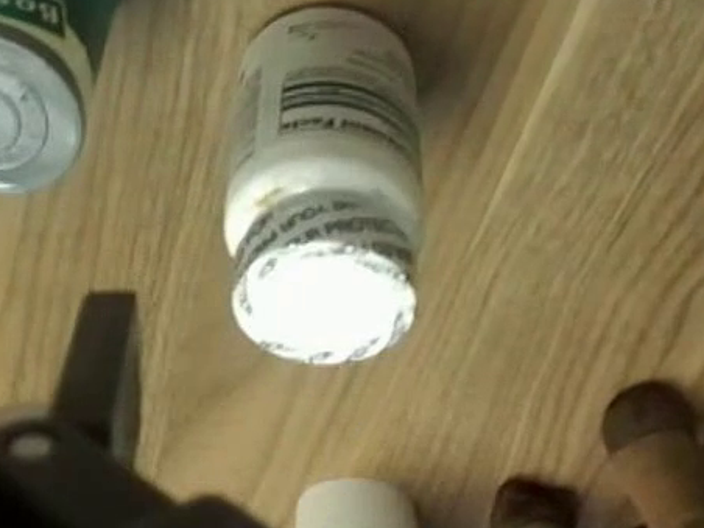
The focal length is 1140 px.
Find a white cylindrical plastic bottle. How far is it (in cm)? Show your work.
Pixel: (321, 226)
Edge pixels: (229, 180), (419, 189)
Size in pixels = √((419 − 229)² + (189 − 180)²) = 190 px
True size ≈ 4.2 cm
Distance from the camera = focal length × true size / size in pixels = 1140 × 4.2 / 190 = 25.2 cm
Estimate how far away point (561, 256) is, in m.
0.347
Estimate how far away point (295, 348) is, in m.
0.255
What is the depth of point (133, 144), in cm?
32.9
